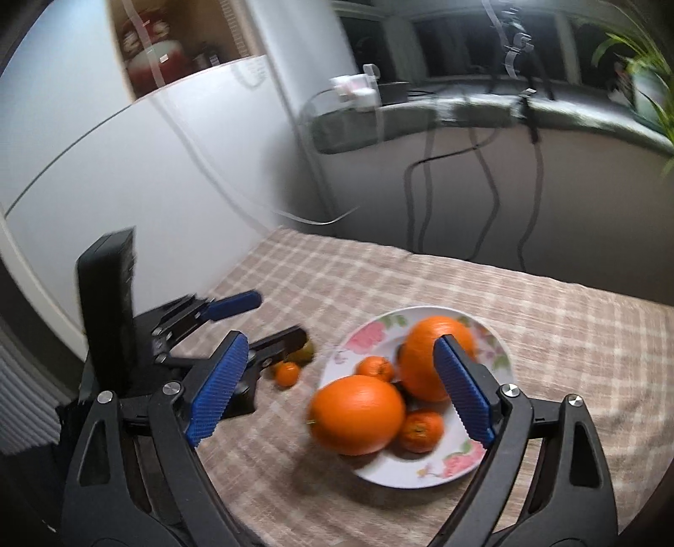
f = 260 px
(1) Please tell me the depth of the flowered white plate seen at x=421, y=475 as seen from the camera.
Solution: The camera depth at the flowered white plate seen at x=421, y=475 is 13.9 cm.
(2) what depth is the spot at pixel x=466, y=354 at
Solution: The spot at pixel x=466, y=354 appears at a camera distance of 9.2 cm.
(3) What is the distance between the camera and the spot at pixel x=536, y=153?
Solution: The spot at pixel x=536, y=153 lies at roughly 27.0 cm from the camera.
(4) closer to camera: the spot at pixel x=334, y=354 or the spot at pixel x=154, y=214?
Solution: Between the spot at pixel x=154, y=214 and the spot at pixel x=334, y=354, the nearer to the camera turns out to be the spot at pixel x=334, y=354.
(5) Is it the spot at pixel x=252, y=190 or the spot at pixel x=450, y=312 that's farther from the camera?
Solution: Measured from the camera, the farther of the spot at pixel x=252, y=190 and the spot at pixel x=450, y=312 is the spot at pixel x=252, y=190.
